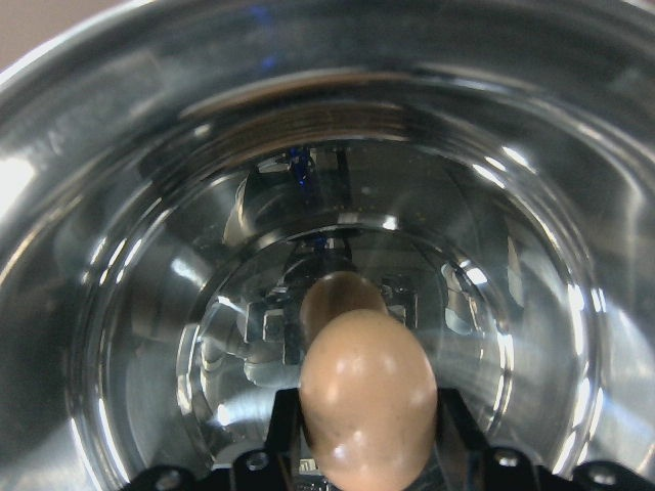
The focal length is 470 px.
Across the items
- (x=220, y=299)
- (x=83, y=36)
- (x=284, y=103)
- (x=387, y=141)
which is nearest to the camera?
(x=83, y=36)

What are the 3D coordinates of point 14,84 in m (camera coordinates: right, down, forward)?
(-0.054, -0.028, 0.081)

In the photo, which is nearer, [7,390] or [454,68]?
[454,68]

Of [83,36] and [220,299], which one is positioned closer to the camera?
[83,36]

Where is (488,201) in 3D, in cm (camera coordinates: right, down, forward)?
(5.8, -1.6, 17.7)

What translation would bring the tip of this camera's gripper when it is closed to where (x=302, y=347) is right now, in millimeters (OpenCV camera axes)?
(-24, -17, 30)

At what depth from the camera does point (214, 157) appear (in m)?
0.147

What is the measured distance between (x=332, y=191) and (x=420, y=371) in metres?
0.075

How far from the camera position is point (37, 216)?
4.18 inches

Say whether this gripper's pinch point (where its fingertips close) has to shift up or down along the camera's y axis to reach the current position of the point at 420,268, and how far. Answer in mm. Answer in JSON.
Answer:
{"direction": "up", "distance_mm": 49}

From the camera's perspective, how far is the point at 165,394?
0.616 feet

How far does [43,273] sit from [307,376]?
7.9cm

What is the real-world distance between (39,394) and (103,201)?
0.065m

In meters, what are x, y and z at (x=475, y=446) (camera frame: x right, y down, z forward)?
(0.036, 0.051, 0.119)

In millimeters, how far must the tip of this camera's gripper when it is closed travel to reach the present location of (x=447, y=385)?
58

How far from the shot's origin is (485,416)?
204 mm

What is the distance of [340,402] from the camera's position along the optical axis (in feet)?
0.446

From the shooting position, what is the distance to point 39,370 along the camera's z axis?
0.465 feet

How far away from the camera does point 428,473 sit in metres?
0.193

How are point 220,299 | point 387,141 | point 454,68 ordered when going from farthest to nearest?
point 220,299, point 387,141, point 454,68

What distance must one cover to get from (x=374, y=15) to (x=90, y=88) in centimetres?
5.7

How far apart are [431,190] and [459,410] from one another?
0.080m

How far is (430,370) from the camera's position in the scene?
5.82 inches

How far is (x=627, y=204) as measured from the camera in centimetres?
13.4

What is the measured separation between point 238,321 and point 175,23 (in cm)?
13.0

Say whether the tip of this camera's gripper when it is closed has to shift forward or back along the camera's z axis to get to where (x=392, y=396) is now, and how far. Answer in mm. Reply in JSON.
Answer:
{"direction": "back", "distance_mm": 24}
